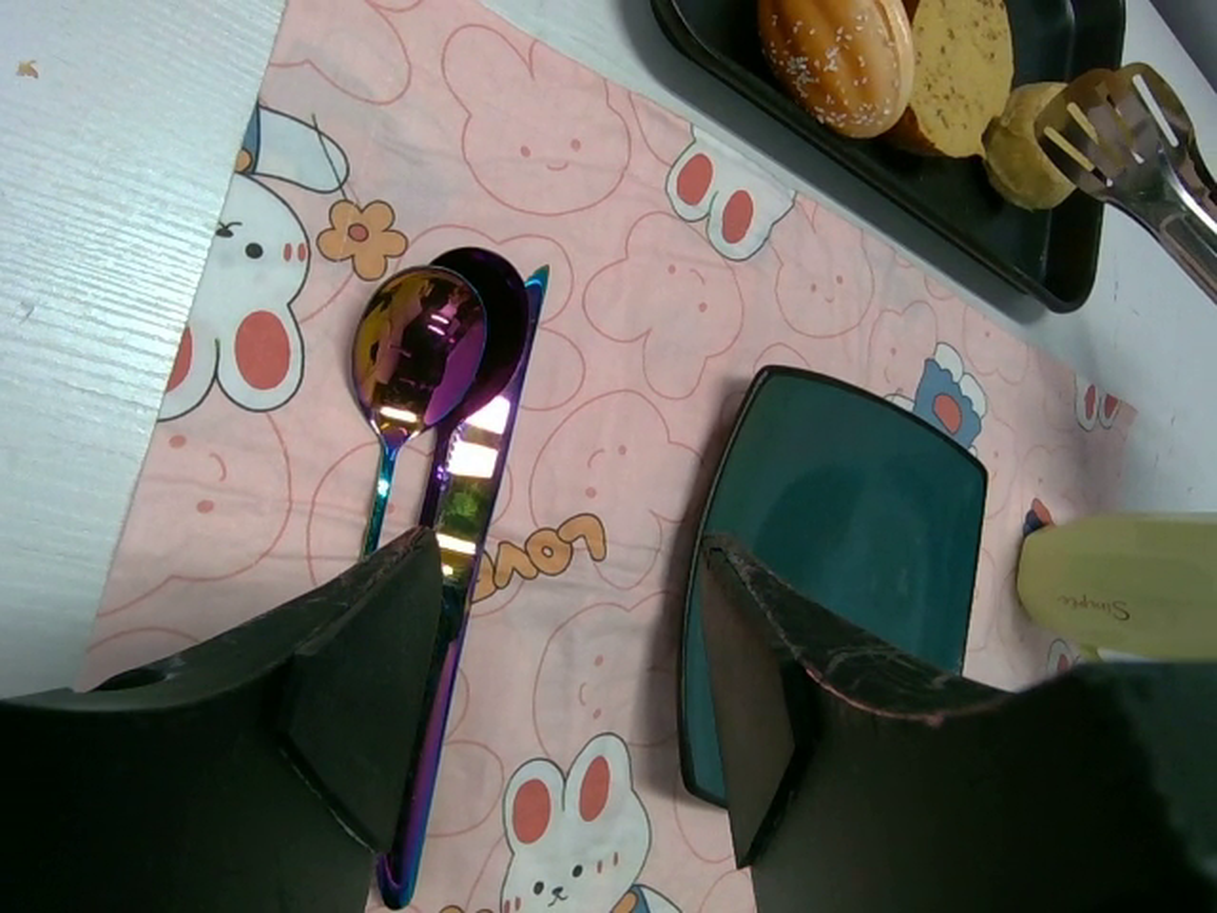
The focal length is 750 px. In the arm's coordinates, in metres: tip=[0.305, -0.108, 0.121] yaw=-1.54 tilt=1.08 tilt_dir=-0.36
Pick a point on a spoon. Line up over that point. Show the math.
Spoon: pixel (421, 337)
Spot straight below the gripper: (388, 535)
Gap right in the picture ~ -0.001 m
Gap up in the picture ~ 0.058 m
Picture right, in the arm's axes = (cos(yaw), sin(yaw)) = (cos(-1.54), sin(-1.54)) = (0.031, -1.000)
Picture up, in the arm's axes = (-sin(yaw), cos(yaw)) = (1.000, 0.031)
Move = gap right * picture right + gap up * picture up = -0.001 * (0.031, -1.000) + 0.058 * (1.000, 0.031) = (0.058, 0.003) m
New position = tip + move = (0.305, -0.108) + (0.058, 0.003) = (0.363, -0.105) m
Distance to move = sqrt(0.058**2 + 0.003**2) = 0.058 m
Already lined up (within 0.02 m)? 0.058 >= 0.02, so no
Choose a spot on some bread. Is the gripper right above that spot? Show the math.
Bread: pixel (839, 56)
Spot straight below the gripper: (388, 535)
Gap right in the picture ~ 0.156 m
Gap up in the picture ~ 0.186 m
Picture right, in the arm's axes = (cos(yaw), sin(yaw)) = (cos(-1.54), sin(-1.54)) = (0.031, -1.000)
Picture up, in the arm's axes = (-sin(yaw), cos(yaw)) = (1.000, 0.031)
Move = gap right * picture right + gap up * picture up = 0.156 * (0.031, -1.000) + 0.186 * (1.000, 0.031) = (0.191, -0.150) m
New position = tip + move = (0.305, -0.108) + (0.191, -0.150) = (0.496, -0.258) m
Distance to move = sqrt(0.191**2 + (-0.150)**2) = 0.243 m
Lined up (within 0.02 m)? 0.243 >= 0.02, so no
